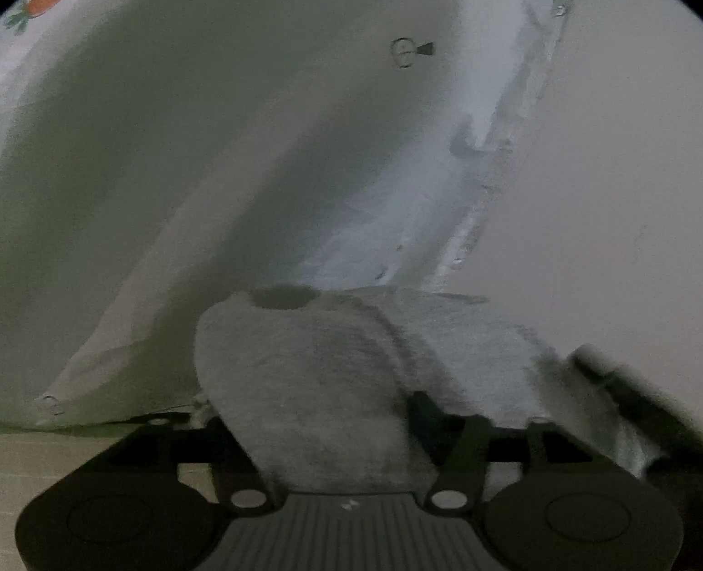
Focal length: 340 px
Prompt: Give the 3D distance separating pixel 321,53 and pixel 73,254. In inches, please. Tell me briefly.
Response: The straight-line distance between pixel 321,53 and pixel 73,254 is 12 inches.

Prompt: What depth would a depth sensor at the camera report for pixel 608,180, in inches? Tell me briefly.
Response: The camera is separated from pixel 608,180 by 11 inches.

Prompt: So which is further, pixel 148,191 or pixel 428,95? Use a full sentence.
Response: As for pixel 148,191 and pixel 428,95, the farther away is pixel 428,95.

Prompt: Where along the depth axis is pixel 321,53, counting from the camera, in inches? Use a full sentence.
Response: The distance between the camera and pixel 321,53 comes out to 10 inches.

